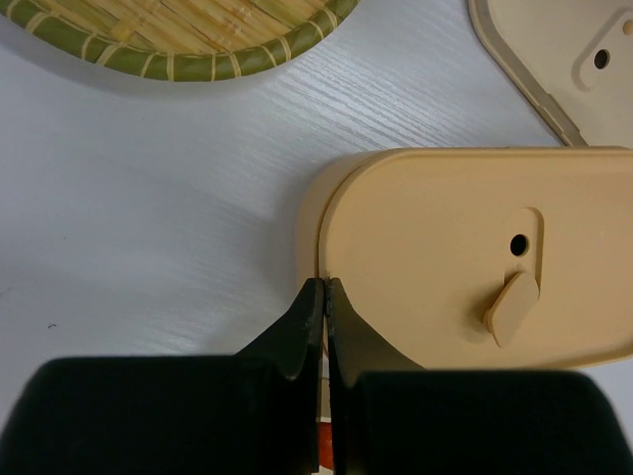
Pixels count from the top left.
> How far is the spot at (333,132) from me, looking through this camera?
18.9 cm
> How far is the spot at (562,126) from me, looking through this camera?
22.3 cm
> How far is the spot at (519,217) from me, looking through this camera?
16.4 cm
> How far is the spot at (70,255) from me, looking through this camera?
16.4 cm
